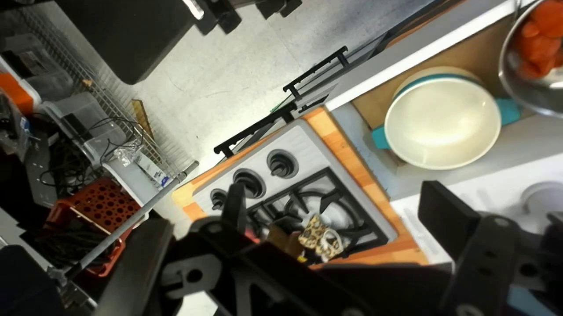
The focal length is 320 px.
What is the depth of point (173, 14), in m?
0.270
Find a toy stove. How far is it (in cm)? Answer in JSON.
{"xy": [303, 136], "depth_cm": 42.9}
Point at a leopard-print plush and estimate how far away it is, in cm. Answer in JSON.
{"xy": [313, 232], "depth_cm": 46.4}
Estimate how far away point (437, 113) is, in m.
0.433
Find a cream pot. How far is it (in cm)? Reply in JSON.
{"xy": [444, 118], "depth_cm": 43.1}
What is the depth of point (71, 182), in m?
1.340
